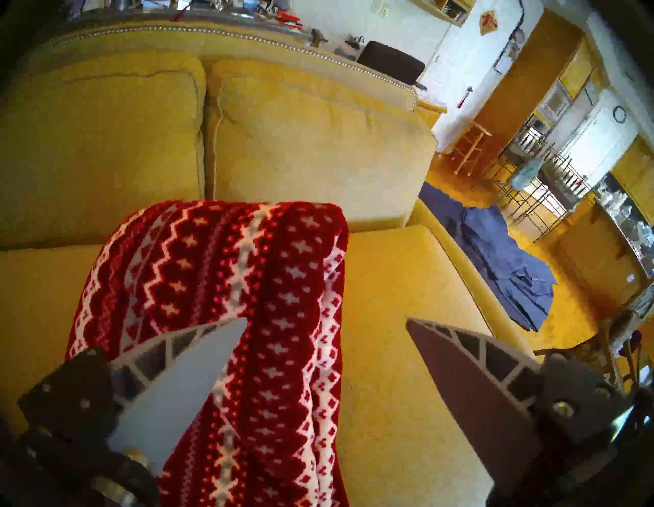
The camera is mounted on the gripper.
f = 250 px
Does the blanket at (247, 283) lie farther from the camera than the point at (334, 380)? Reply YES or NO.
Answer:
NO
